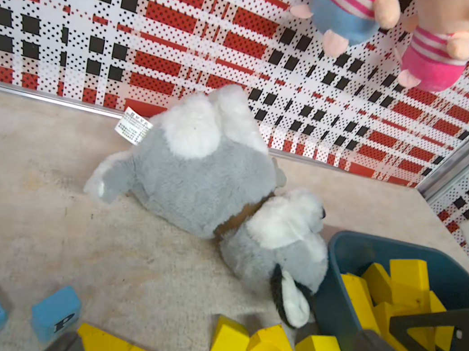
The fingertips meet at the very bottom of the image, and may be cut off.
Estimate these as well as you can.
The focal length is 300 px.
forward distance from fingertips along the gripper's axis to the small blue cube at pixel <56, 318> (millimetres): 89
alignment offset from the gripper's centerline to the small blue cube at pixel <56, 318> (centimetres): left by 12, down by 10
